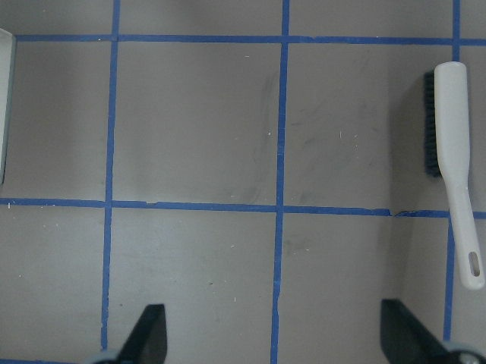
* **the brush handle at (471, 273) horizontal side vs hand:** right
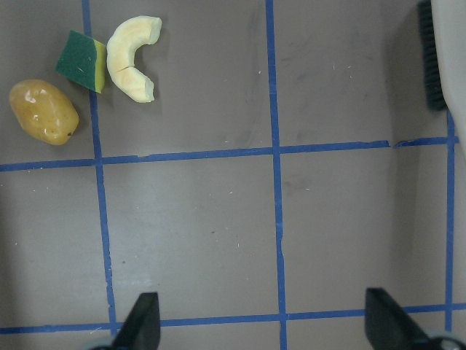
* **the green sponge wedge horizontal side vs hand:** left
